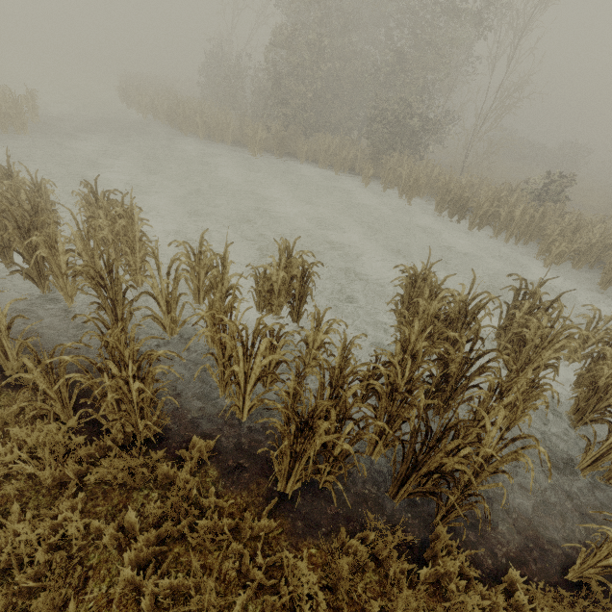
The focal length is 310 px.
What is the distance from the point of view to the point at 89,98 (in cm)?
2717

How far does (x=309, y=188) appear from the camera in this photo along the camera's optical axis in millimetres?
15697

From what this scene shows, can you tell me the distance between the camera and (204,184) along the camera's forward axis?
13.7 m

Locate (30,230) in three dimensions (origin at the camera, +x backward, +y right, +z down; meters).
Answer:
(-5.63, -5.04, -1.38)

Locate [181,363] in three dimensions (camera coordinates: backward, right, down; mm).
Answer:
(-5410, -2187, 1002)

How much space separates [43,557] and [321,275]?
733cm

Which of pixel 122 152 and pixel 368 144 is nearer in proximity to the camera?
pixel 122 152

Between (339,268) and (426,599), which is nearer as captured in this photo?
(426,599)

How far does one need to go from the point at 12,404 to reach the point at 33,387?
1121 mm

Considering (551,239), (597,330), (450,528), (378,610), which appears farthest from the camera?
(551,239)

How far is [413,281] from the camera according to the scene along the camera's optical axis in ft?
21.8

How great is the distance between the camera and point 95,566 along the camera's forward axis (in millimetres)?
3104

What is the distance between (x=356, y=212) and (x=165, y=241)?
8314 mm

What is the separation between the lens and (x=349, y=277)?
8958mm

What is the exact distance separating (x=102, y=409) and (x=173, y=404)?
1.44m

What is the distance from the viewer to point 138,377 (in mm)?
3589

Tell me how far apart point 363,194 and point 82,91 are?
104ft

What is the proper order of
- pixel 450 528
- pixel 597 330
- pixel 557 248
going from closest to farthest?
pixel 450 528 → pixel 597 330 → pixel 557 248

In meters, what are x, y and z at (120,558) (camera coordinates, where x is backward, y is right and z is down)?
(-3.08, -1.85, 2.52)

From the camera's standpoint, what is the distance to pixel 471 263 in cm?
1117

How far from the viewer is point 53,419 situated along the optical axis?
3994 millimetres

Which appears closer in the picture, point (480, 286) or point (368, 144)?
point (480, 286)
